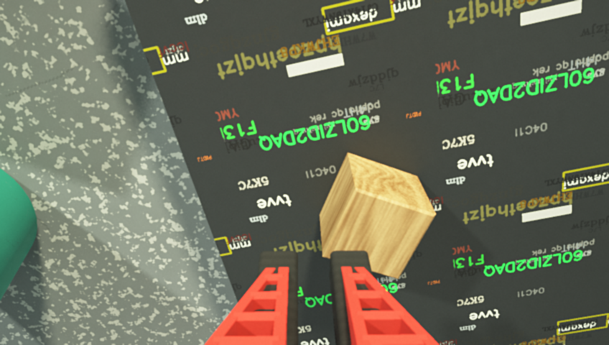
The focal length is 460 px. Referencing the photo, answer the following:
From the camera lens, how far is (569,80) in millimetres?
152

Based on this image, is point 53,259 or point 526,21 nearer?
point 526,21

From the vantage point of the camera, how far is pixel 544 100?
15.5 centimetres

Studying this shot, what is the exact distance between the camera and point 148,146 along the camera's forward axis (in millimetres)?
191

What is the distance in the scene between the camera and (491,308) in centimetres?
19.6

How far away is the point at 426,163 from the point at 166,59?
0.096 metres

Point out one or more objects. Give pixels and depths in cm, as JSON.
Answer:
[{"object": "book", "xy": [418, 111], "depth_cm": 15.6}, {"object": "block", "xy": [375, 214], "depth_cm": 14.2}]

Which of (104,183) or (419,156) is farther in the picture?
(104,183)

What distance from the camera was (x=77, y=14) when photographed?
0.550 feet

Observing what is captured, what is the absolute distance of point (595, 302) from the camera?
0.195m

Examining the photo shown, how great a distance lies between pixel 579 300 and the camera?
0.639 ft

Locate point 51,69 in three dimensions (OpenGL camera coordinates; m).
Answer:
(-0.097, 0.040, -0.177)

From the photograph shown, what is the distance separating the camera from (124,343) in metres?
0.242

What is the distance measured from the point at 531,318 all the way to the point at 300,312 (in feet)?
0.329

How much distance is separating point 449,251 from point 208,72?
0.114 meters

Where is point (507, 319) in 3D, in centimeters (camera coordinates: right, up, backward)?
(8.8, -6.4, -19.9)

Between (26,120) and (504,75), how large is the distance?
0.598ft

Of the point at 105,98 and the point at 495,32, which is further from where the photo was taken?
the point at 105,98
